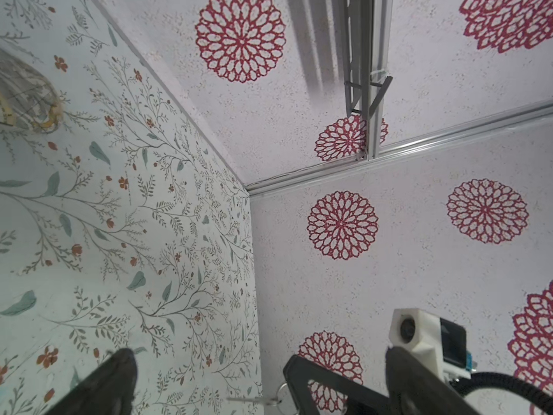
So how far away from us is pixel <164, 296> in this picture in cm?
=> That's 37.7 cm.
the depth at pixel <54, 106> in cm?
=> About 24.1 cm.
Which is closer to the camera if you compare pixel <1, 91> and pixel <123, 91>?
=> Should be pixel <1, 91>.
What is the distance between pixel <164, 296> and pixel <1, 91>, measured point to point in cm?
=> Straight line: 28.1 cm.
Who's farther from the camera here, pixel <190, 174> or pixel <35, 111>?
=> Pixel <190, 174>, by depth.
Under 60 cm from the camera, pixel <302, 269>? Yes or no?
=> no
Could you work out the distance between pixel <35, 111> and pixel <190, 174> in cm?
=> ~31.1 cm
